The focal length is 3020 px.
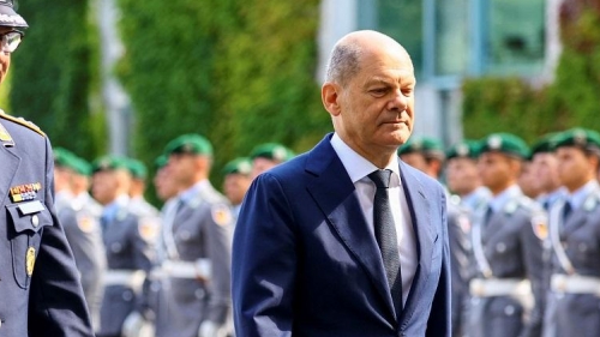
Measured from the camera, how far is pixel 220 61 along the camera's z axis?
33.6 meters

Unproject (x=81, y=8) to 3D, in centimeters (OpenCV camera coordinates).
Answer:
(-272, -198, 3744)

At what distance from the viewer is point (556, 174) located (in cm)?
1886

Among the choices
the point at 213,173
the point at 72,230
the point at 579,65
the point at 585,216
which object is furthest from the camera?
the point at 213,173

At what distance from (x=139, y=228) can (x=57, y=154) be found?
129 inches

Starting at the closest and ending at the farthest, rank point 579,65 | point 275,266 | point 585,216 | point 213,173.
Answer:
point 275,266 < point 585,216 < point 579,65 < point 213,173

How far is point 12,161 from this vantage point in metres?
7.67

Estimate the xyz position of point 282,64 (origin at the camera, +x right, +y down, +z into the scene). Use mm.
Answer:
(-184, -1101, 31830)

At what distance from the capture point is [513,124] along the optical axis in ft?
88.9

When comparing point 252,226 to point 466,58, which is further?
point 466,58

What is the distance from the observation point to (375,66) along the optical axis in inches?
310

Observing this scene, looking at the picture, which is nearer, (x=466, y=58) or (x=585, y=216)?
(x=585, y=216)

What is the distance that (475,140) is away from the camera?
2736 centimetres

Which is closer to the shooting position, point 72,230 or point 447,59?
point 72,230

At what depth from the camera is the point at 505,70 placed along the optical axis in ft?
92.6

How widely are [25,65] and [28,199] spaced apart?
30.7 m

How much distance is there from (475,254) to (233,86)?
14.5 metres

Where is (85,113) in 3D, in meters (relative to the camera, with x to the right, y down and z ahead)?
(-2.66, -0.69, 37.51)

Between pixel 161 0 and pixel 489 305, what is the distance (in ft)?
54.5

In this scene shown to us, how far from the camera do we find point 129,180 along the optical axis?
75.6 ft

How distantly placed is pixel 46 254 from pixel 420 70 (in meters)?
22.8

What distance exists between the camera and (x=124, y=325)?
68.9 feet

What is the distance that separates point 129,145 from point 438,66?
25.4ft
